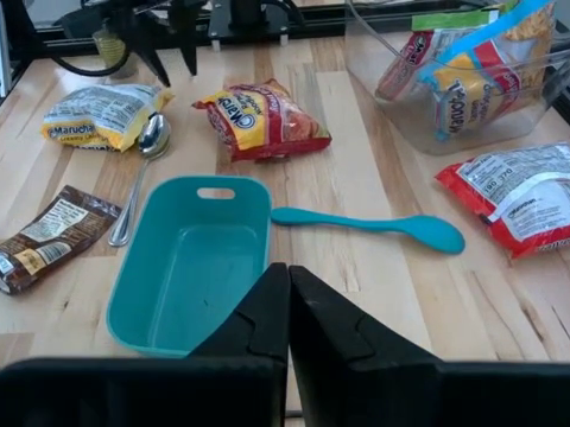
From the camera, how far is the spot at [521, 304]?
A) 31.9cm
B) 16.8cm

A

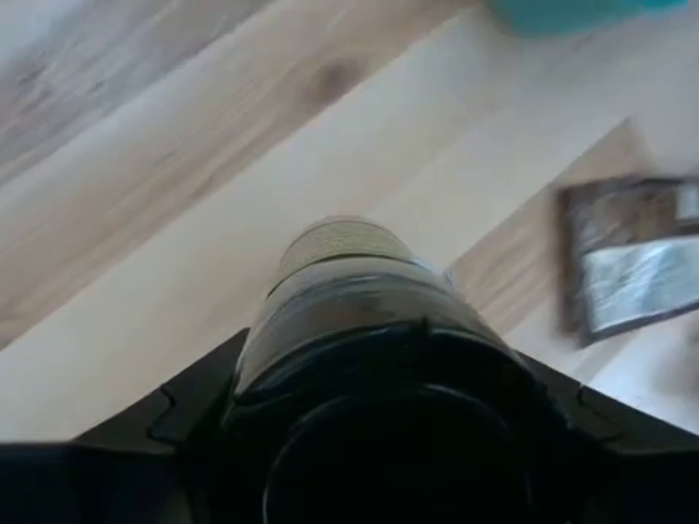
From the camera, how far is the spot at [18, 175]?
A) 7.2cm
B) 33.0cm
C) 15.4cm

C

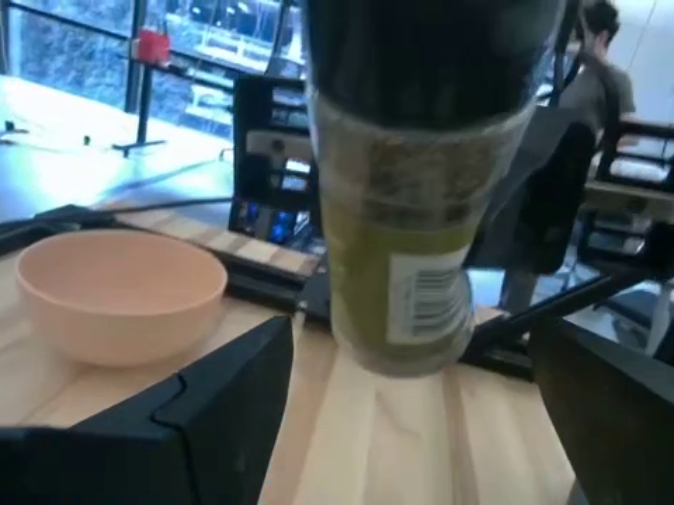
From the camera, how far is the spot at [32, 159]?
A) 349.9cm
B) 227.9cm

A

